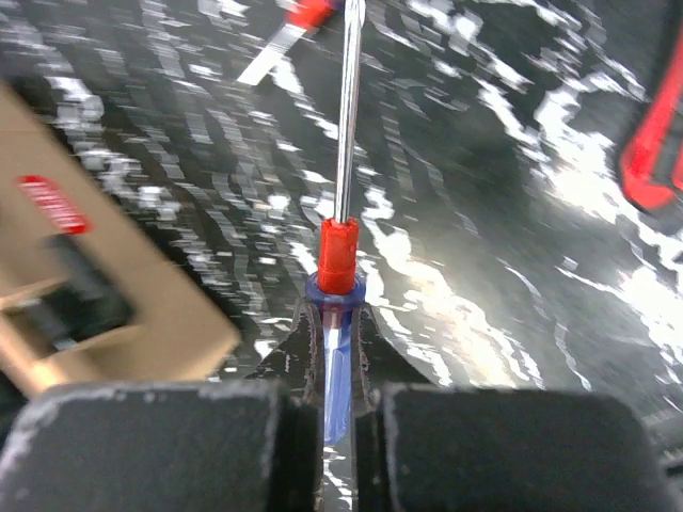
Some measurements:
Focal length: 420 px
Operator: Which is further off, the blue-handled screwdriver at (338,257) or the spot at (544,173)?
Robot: the spot at (544,173)
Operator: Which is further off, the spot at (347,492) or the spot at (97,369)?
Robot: the spot at (347,492)
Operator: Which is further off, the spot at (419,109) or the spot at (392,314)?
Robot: the spot at (392,314)
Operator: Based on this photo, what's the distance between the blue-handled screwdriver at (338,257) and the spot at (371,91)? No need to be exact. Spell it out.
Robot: twenty-one centimetres
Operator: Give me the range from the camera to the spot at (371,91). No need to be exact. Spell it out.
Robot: thirty centimetres
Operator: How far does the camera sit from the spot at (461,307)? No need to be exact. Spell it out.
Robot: thirty-two centimetres
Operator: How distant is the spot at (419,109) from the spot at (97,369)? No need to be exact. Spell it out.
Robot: twenty-eight centimetres
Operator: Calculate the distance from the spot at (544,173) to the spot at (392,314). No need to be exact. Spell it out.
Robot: fifteen centimetres
